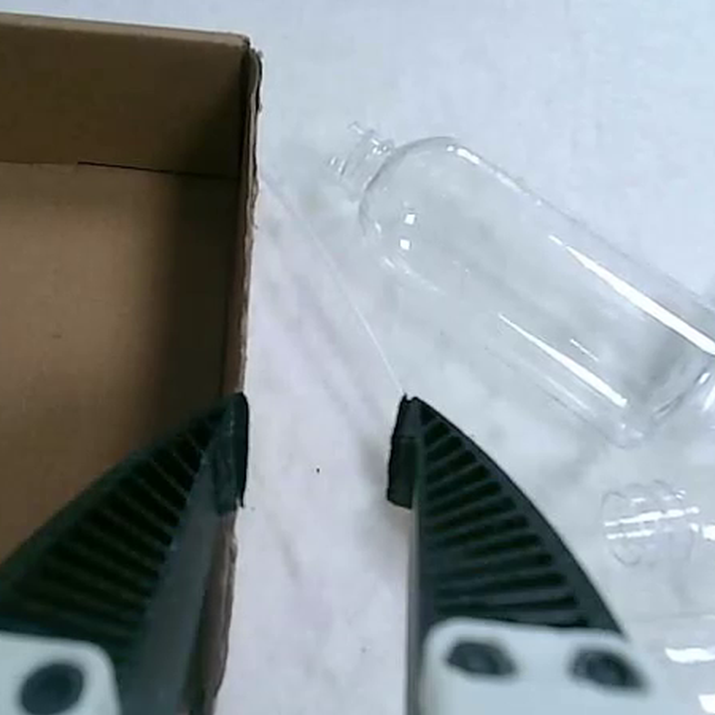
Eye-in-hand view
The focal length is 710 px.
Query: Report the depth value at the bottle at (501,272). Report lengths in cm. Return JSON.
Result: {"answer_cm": 22.4}
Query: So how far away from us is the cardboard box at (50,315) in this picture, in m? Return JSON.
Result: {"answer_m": 0.203}
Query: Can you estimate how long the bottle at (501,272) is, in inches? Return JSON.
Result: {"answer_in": 5.1}
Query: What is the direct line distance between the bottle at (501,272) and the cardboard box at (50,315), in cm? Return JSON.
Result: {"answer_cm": 13.6}
